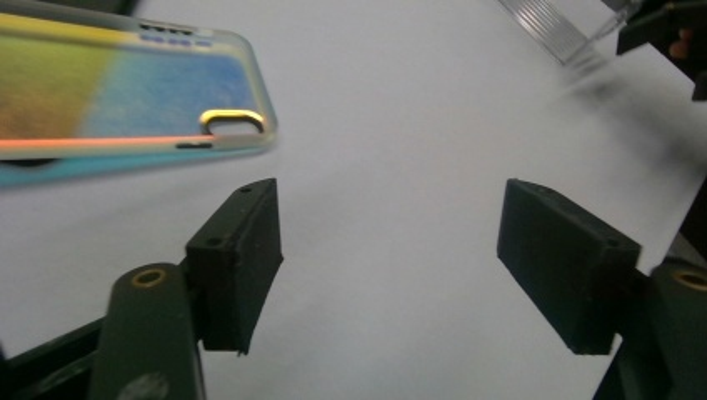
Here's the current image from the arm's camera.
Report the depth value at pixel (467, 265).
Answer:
20.1 cm.
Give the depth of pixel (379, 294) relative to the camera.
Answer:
17.4 cm.
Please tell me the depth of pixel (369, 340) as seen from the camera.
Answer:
16.2 cm.
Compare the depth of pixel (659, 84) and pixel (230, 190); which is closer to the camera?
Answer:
Pixel (230, 190).
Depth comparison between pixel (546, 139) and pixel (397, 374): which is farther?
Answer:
Pixel (546, 139).
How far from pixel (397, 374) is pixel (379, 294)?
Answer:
3.6 cm.
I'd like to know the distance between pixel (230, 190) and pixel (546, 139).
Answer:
24.5 cm.
